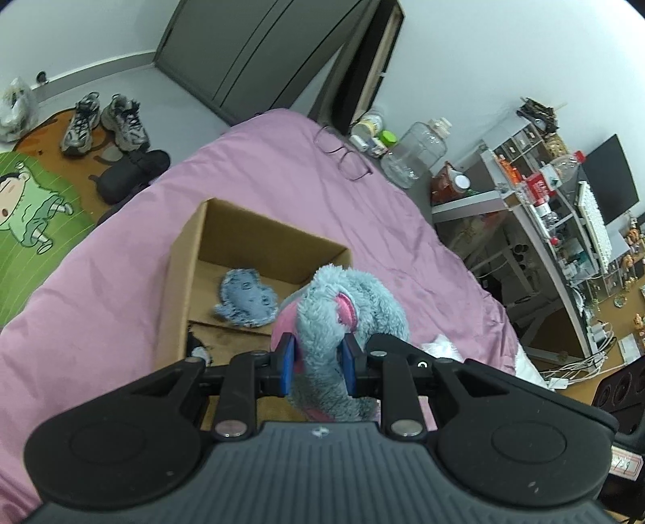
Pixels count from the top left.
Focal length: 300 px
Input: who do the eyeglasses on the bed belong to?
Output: Can't tell from the photo who owns them.
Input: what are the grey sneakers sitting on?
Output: the cartoon-print floor mat
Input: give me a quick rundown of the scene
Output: It's a bedroom seen from above a black gripper, with a bed covered in a pinkish-purple sheet. A fluffy blue-grey and pink plush is at the gripper, by an open box with a smaller blue-grey item inside. Shoes and a cartoon mat are on the floor to the left, and a cluttered desk with shelves and a dark screen is on the right.
Input: Of the cluttered desk at (556,225) and the open cardboard box at (189,258), which sits deeper in the scene?
Output: cluttered desk
